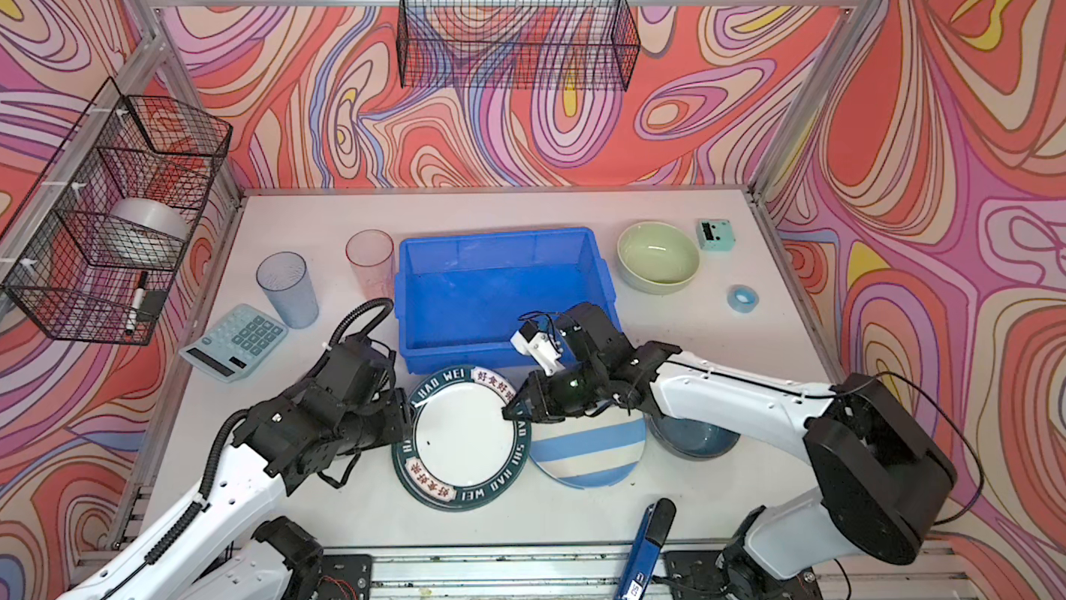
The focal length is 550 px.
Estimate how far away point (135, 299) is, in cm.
73.8
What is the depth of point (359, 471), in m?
0.84
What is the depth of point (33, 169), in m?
0.69
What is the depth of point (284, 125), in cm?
114.8
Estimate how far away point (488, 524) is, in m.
0.79
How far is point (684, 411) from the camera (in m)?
0.60
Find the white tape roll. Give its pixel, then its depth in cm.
(137, 230), 70.8 cm
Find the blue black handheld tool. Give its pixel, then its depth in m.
(630, 594), 0.711 m
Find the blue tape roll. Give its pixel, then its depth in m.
(738, 306), 1.043 m
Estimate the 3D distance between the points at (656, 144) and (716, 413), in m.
0.77
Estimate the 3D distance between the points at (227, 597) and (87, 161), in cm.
57.2
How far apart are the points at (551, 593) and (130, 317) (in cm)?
67.0
